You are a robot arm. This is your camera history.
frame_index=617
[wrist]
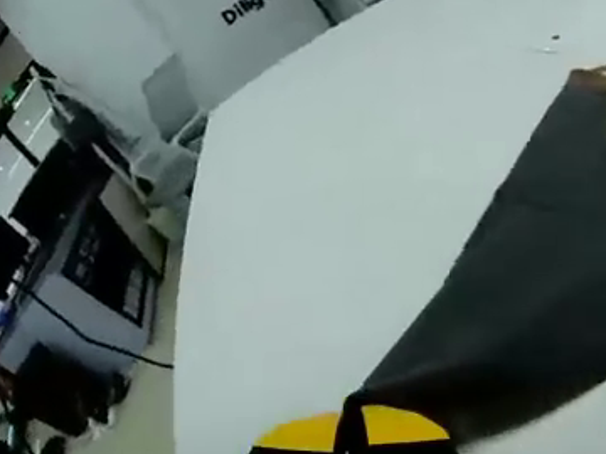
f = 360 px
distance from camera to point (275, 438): 8.4 centimetres
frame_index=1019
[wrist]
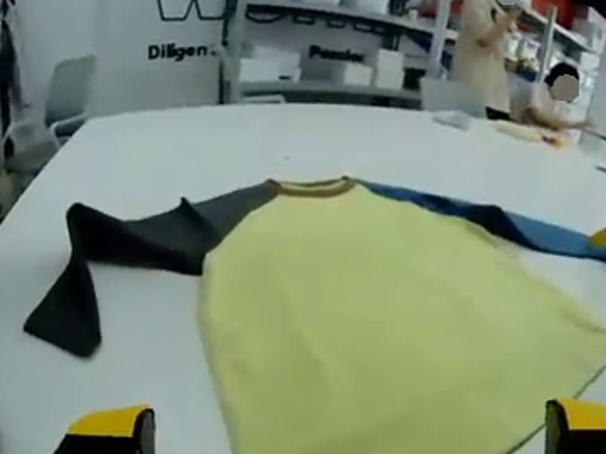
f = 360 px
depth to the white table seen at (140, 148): 66.4 centimetres
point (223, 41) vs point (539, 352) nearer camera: point (539, 352)
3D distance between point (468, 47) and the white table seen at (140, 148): 170.7 centimetres
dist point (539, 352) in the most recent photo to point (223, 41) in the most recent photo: 277.1 centimetres
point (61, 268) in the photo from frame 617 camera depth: 142.9 centimetres
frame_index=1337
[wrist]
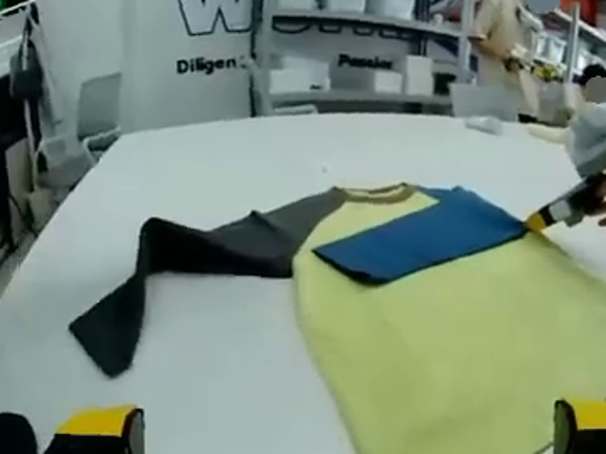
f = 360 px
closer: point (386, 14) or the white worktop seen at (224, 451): the white worktop seen at (224, 451)
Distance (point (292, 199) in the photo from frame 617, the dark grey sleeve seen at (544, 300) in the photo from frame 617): 24.8 centimetres
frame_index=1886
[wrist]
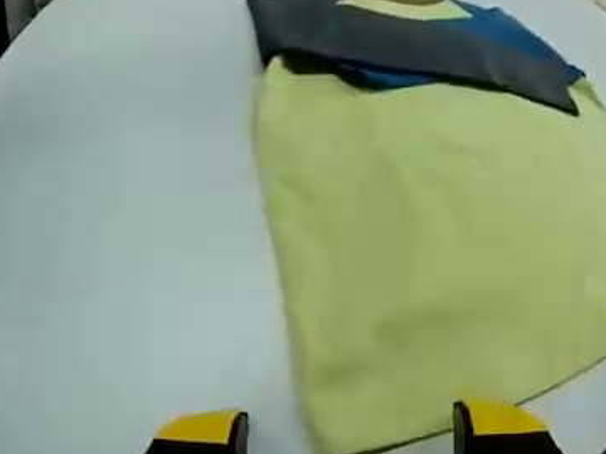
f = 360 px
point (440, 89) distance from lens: 23.5 centimetres
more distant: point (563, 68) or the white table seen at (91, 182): point (563, 68)
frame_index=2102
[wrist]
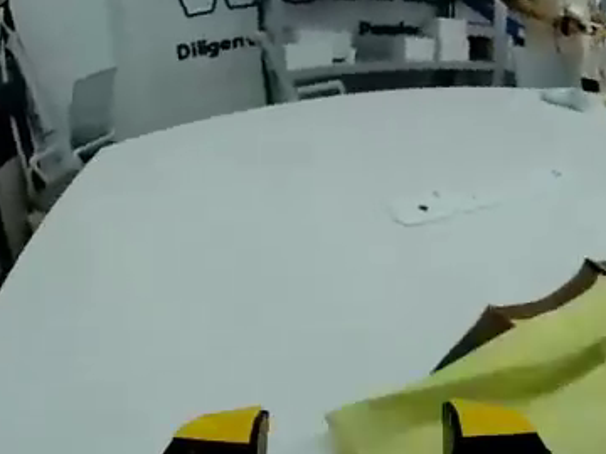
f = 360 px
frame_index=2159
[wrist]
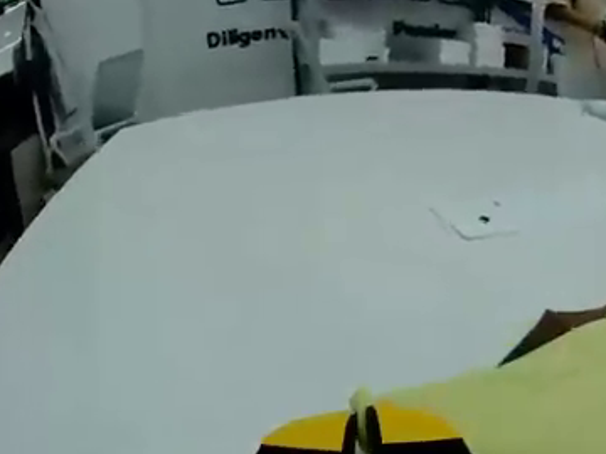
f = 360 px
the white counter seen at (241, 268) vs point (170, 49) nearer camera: the white counter seen at (241, 268)
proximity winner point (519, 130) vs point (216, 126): point (519, 130)
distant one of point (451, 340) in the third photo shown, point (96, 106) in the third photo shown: point (96, 106) in the third photo shown
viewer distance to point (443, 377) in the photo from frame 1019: 22.5 centimetres
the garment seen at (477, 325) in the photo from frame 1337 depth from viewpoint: 27.2 centimetres
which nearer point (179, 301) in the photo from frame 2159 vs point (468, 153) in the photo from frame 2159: point (179, 301) in the photo from frame 2159
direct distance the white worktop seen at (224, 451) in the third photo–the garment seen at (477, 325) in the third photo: 22.5 centimetres
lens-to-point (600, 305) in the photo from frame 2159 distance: 16.9 centimetres
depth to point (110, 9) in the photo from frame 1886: 32.7 centimetres
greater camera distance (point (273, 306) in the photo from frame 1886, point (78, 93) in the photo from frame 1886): point (78, 93) in the photo from frame 1886
